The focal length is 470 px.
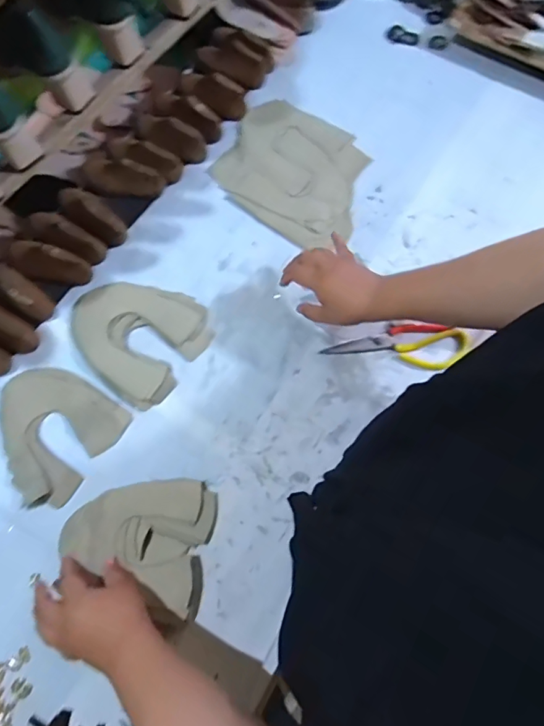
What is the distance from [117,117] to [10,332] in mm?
542

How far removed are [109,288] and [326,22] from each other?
2.034 ft

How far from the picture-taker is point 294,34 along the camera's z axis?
0.831 meters

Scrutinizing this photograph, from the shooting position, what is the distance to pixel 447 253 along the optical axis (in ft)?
2.445

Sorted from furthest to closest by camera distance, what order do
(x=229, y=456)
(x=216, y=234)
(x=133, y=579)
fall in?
1. (x=216, y=234)
2. (x=229, y=456)
3. (x=133, y=579)

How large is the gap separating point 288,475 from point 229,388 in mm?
149

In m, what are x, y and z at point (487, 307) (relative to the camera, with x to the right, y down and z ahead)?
(0.223, -0.058, 0.483)

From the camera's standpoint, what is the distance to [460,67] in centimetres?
83.3

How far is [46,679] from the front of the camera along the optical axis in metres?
0.568

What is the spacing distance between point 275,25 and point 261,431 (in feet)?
2.375

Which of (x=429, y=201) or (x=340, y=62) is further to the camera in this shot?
(x=340, y=62)

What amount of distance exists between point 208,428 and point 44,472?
228mm

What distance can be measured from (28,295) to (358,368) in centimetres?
48.8

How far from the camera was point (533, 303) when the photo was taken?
1.497 feet

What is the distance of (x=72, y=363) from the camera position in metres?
0.677

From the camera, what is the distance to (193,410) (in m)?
0.666

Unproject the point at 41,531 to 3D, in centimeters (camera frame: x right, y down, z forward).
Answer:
(-30.5, 22.2, 61.6)

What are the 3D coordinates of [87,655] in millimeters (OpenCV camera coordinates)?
(-199, 316, 504)

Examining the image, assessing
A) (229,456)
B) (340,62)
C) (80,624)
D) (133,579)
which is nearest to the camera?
(80,624)

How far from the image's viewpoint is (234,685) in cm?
56.5

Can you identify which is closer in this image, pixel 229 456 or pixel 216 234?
pixel 229 456

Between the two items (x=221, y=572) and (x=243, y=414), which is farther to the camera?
(x=243, y=414)

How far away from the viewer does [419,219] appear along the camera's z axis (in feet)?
2.490
